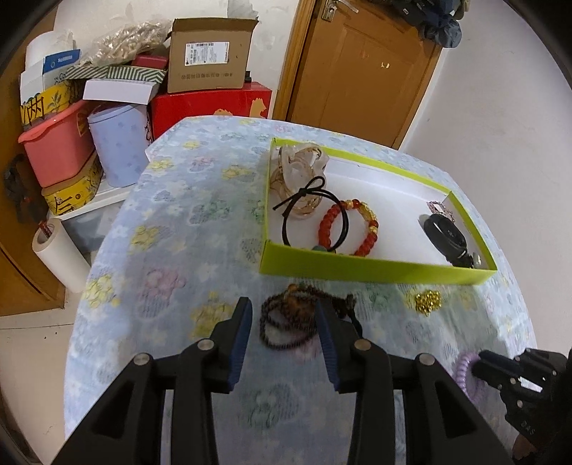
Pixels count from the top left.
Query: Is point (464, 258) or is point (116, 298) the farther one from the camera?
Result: My answer is point (464, 258).
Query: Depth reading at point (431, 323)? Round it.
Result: Around 15 cm.
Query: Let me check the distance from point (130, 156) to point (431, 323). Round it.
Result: My estimate is 74 cm.
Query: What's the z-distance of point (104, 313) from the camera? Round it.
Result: Roughly 10 cm.
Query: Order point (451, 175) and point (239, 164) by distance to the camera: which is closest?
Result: The nearer one is point (239, 164).
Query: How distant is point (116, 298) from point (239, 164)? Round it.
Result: approx 18 cm
